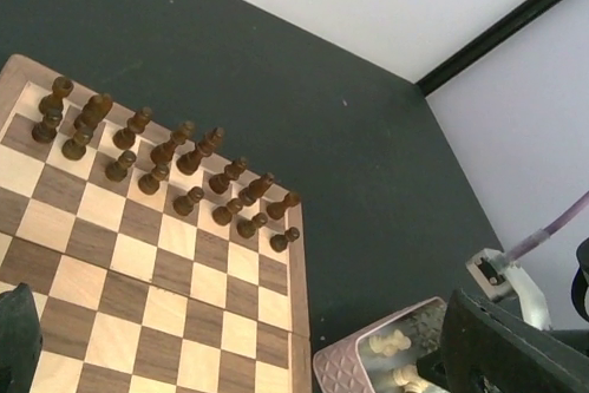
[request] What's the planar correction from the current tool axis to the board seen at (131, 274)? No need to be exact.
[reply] left: 74 mm and down: 130 mm
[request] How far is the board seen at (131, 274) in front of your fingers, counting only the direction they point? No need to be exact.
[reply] 171 mm
